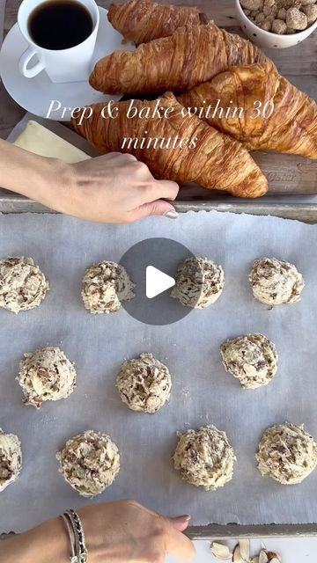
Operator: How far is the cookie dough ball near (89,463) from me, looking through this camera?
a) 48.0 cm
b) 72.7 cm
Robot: b) 72.7 cm
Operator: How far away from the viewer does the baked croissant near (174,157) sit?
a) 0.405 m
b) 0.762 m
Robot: b) 0.762 m
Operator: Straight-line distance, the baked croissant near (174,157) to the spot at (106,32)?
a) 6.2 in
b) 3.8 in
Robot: a) 6.2 in
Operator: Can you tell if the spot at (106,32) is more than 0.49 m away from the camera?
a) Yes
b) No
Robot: a) Yes
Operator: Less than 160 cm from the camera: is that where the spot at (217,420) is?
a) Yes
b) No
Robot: a) Yes
